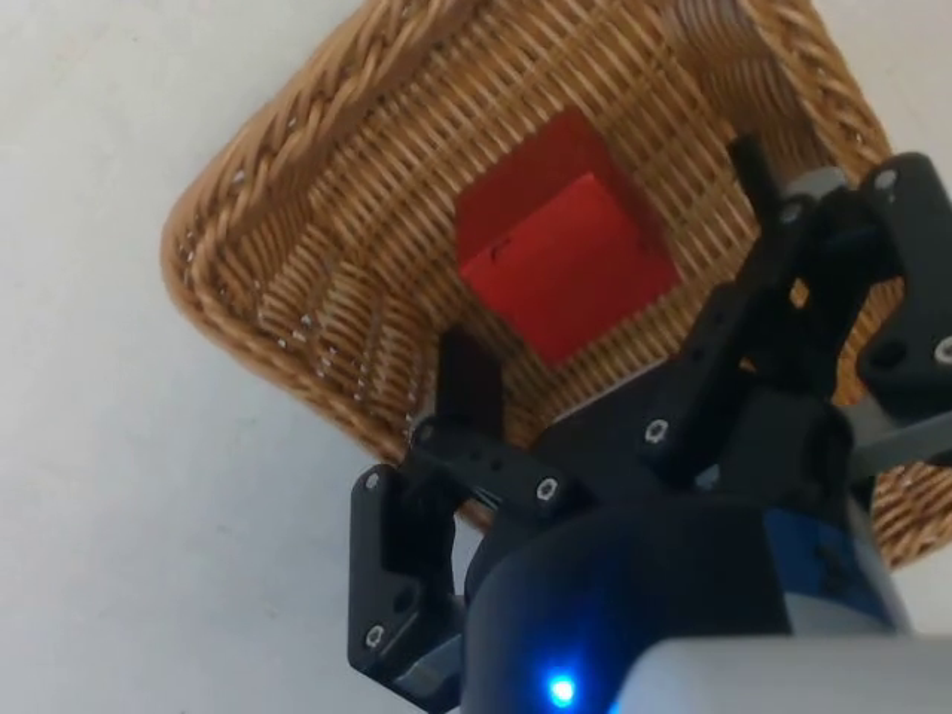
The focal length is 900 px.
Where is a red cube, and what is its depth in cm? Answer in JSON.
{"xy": [567, 253], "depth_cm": 26.4}
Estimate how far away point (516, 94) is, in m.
0.293
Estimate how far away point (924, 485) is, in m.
0.360
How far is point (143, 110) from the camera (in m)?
0.305
